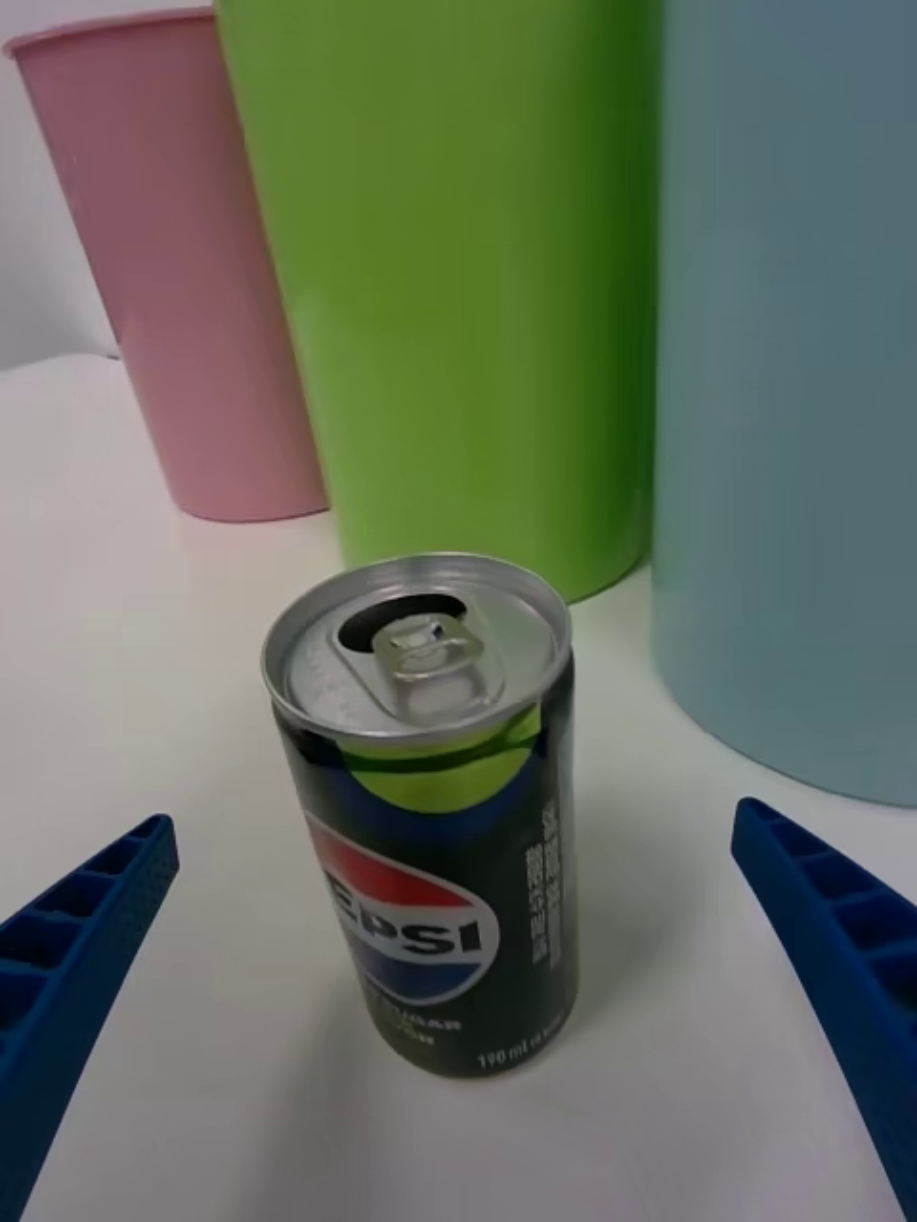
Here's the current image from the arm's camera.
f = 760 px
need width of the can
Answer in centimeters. 4.7 centimetres.
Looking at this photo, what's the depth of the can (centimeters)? 10.8 centimetres.
